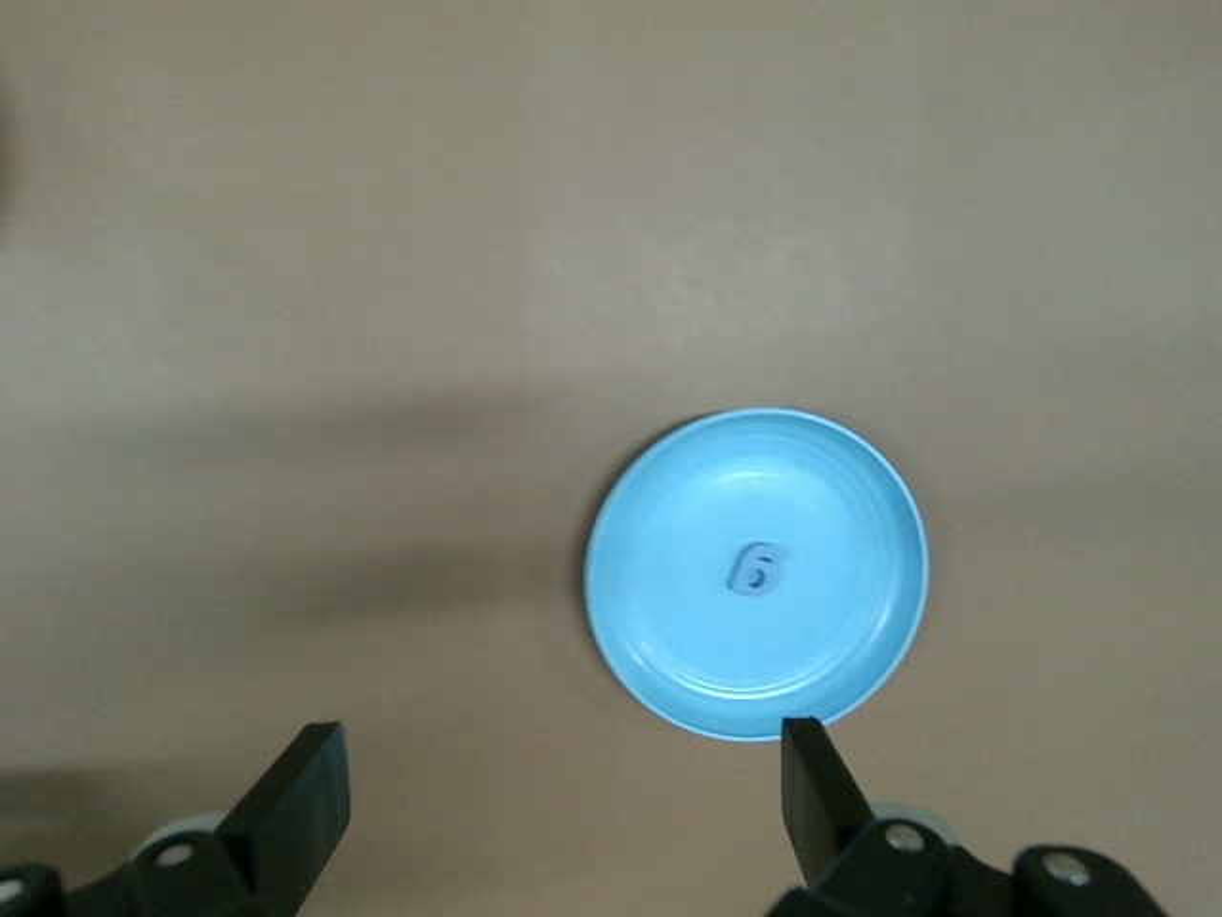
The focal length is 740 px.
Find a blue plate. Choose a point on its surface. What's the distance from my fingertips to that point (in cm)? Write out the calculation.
Where the fingertips would meet: pixel (566, 730), depth ≈ 16.4 cm
Blue plate: pixel (757, 562), depth ≈ 43.5 cm
Forward = object depth − fingertip depth = 43.5 − 16.4 = 27.1 cm
Right of the fingertips ≈ 9.4 cm
Down from the fingertips ≈ 0.0 cm
Distance = √(forward² + right² + down²) = √(27.1² + 9.4² + 0.0²) = 28.7 cm
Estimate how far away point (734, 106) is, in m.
0.410
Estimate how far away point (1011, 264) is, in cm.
42.9
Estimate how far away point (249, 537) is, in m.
0.432
